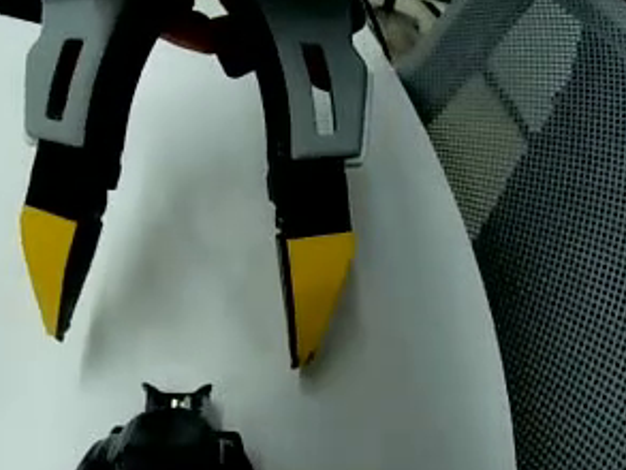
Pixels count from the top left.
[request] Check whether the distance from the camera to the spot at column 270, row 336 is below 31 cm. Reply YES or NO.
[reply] YES
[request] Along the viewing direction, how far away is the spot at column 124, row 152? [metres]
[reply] ~0.237 m
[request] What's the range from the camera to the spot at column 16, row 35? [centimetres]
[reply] ~31.2 cm
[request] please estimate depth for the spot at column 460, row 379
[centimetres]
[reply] ~20.0 cm
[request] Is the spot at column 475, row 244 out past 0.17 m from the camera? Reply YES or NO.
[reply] YES
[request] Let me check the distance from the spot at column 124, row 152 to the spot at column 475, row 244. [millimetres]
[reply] ~219 mm
